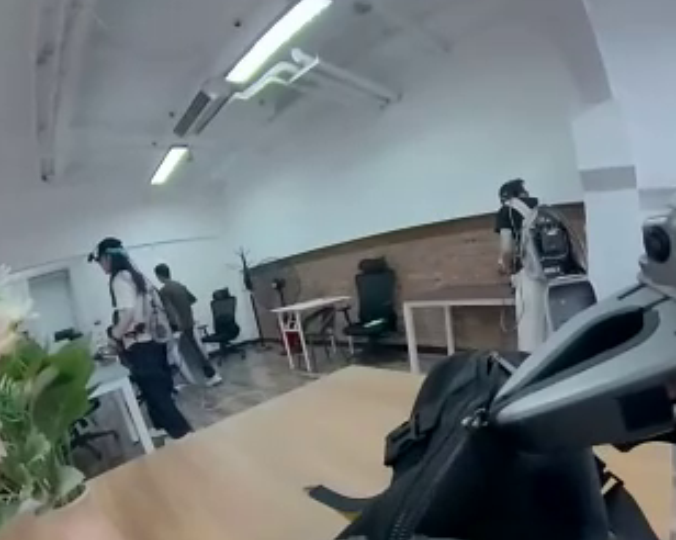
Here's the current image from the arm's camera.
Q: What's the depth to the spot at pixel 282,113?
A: Depth: 4.331 m.
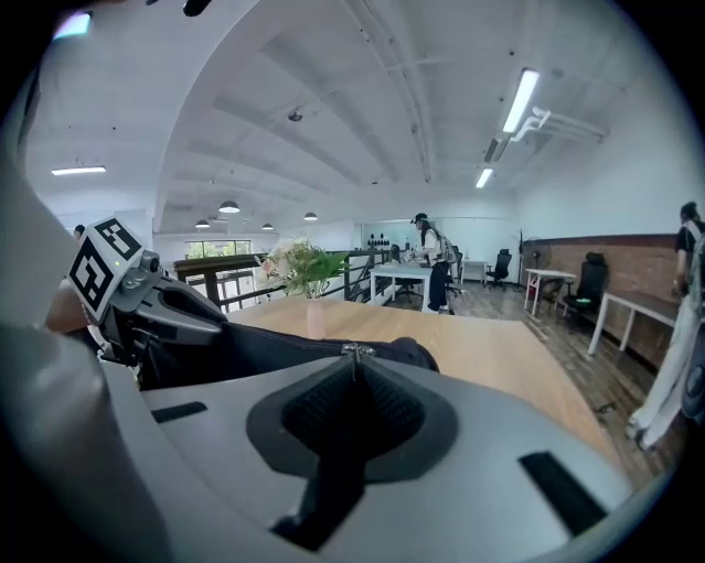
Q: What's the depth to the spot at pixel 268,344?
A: Depth: 0.152 m.
